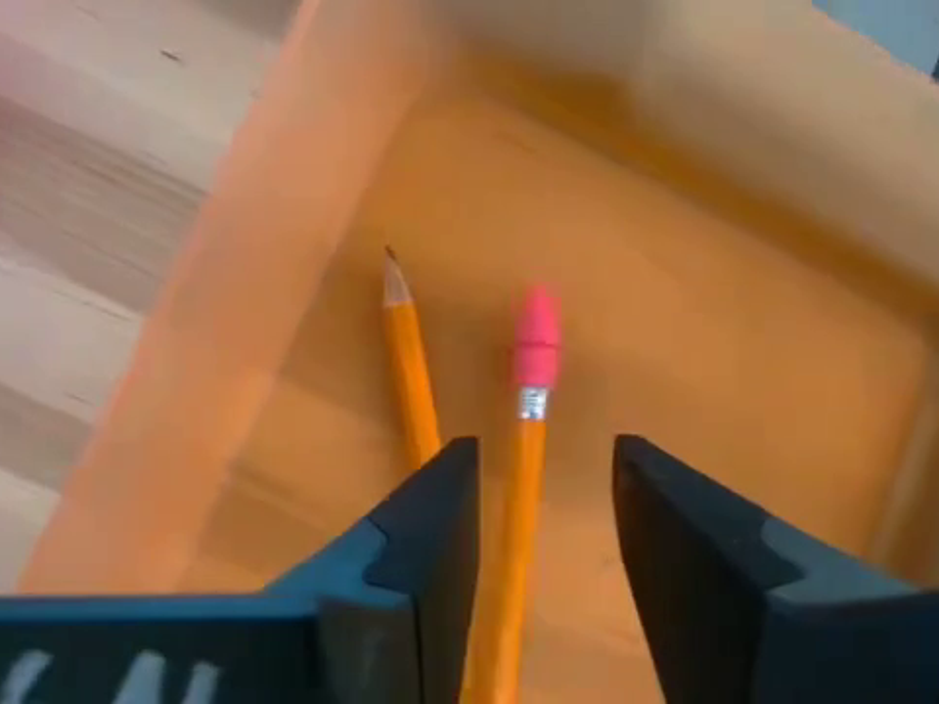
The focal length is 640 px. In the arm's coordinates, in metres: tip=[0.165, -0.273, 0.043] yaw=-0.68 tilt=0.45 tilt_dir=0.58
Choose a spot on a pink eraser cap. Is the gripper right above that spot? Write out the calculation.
Pink eraser cap: at (536, 349)
Going straight down, the gripper lands at: (514, 444)
Offset right in the image: about 0.005 m
Offset up in the image: about 0.024 m
Image right, in the arm's axes = (cos(yaw), sin(yaw)) = (cos(-0.68), sin(-0.68)) = (0.778, -0.629)
Image up, in the arm's axes = (-sin(yaw), cos(yaw)) = (0.629, 0.778)
Move = offset right * image right + offset up * image up = 0.005 * (0.778, -0.629) + 0.024 * (0.629, 0.778) = (0.019, 0.016) m
New position = tip + move = (0.165, -0.273) + (0.019, 0.016) = (0.184, -0.257) m
Length of the move = sqrt(0.019^2 + 0.016^2) = 0.025 m
Lined up (within 0.02 m)? 0.025 >= 0.02, so no
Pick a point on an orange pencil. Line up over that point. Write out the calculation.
Orange pencil: at (415, 399)
Going straight down, the gripper lands at: (514, 444)
Offset right in the image: about -0.023 m
Offset up in the image: about 0.011 m
Image right, in the arm's axes = (cos(yaw), sin(yaw)) = (cos(-0.68), sin(-0.68)) = (0.778, -0.629)
Image up, in the arm's axes = (-sin(yaw), cos(yaw)) = (0.629, 0.778)
Move = offset right * image right + offset up * image up = -0.023 * (0.778, -0.629) + 0.011 * (0.629, 0.778) = (-0.011, 0.023) m
New position = tip + move = (0.165, -0.273) + (-0.011, 0.023) = (0.154, -0.250) m
Length of the move = sqrt((-0.011)^2 + 0.023^2) = 0.025 m
Lined up to begin with (within 0.02 m)? 0.025 >= 0.02, so no
